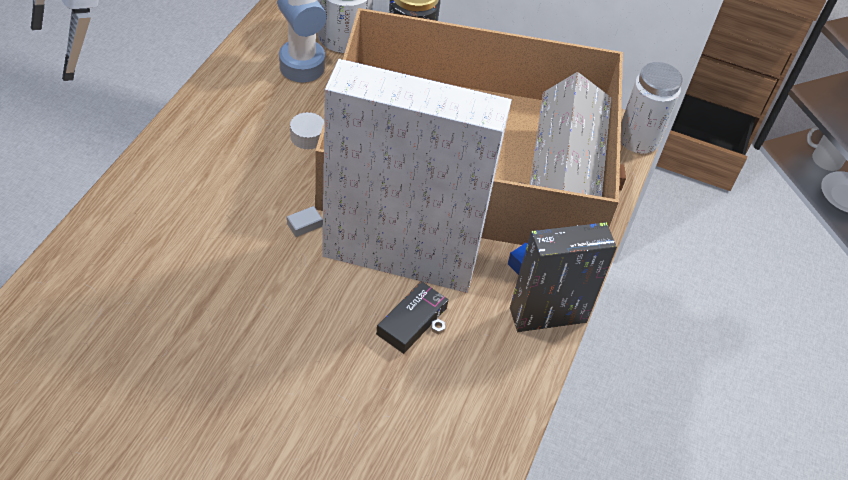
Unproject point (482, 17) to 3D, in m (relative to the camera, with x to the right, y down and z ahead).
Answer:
(0.119, -0.453, 2.008)

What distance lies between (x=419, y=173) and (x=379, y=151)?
0.177 feet

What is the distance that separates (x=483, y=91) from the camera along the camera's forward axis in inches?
61.27

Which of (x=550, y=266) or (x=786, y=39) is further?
(x=786, y=39)

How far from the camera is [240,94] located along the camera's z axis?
150.7 centimetres

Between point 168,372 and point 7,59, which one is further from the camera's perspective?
point 7,59

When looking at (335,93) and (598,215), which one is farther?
(598,215)

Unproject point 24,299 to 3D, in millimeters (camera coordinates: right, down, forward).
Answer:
(-505, 75, 1246)

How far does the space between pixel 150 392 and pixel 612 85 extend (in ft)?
2.620

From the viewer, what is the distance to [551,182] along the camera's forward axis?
1.338 metres

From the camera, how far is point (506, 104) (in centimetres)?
110.1

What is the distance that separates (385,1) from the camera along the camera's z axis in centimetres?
208.2

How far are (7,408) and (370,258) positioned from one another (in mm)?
476

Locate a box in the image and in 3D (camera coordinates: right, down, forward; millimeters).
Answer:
(412, 317), at (-15, 99, 1255)

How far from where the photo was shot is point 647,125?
1453mm

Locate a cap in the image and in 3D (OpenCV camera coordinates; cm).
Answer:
[306, 130], at (-17.1, -16.0, 143.8)

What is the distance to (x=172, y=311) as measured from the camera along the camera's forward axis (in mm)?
1255

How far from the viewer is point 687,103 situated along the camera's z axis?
8.591ft

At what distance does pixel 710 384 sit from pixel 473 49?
1077mm
